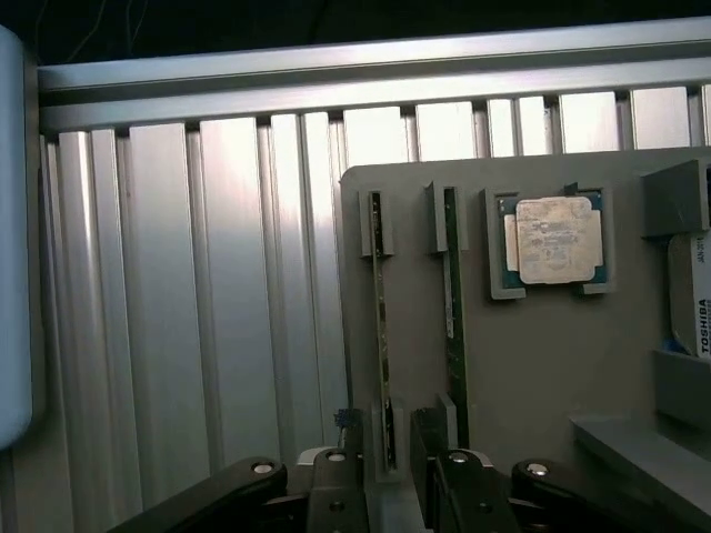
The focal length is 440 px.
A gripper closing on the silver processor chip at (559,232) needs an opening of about two inches.
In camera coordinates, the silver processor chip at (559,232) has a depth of nine inches.
